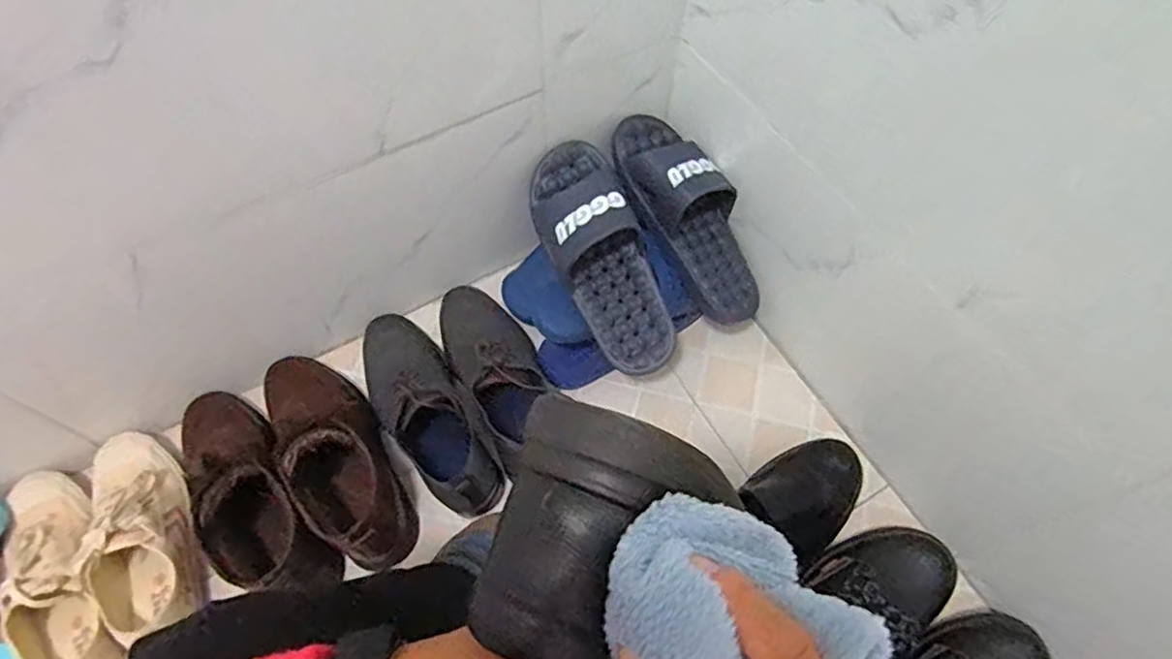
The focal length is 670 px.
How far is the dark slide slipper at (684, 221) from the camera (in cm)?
80.3
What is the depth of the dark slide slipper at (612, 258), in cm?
75.7
